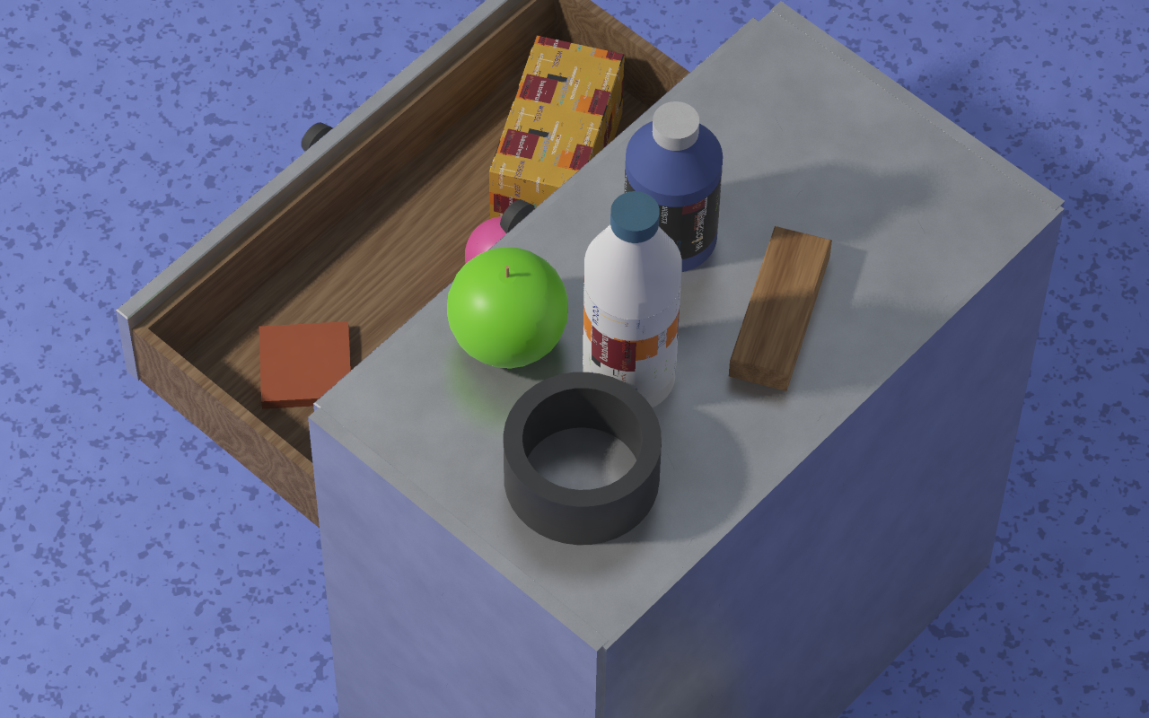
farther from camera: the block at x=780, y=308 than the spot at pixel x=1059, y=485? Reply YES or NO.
NO

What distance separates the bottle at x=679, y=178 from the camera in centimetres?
roughly 232 centimetres

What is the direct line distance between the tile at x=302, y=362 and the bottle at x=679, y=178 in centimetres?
roughly 38 centimetres

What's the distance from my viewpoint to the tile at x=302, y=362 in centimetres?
roughly 257 centimetres

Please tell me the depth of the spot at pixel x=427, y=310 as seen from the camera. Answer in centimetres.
roughly 240 centimetres

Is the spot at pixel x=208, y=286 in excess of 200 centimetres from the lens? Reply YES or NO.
YES

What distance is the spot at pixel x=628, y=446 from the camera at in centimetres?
roughly 232 centimetres

